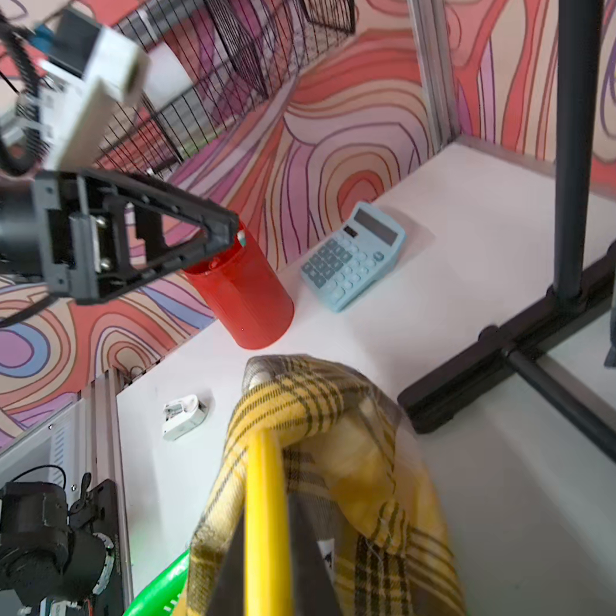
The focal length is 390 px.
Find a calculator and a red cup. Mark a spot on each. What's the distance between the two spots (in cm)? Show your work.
Calculator: at (353, 258), depth ≈ 58.1 cm
Red cup: at (236, 283), depth ≈ 50.1 cm
Offset across the image ≈ 16.8 cm
Depth offset = 58.1 - 50.1 = 8.0 cm
Total distance = √(offset across the image² + depth offset²) = √(16.8² + 8.0²) = 18.6 cm
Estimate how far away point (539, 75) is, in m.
0.527
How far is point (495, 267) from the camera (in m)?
0.492
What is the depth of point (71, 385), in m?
0.698
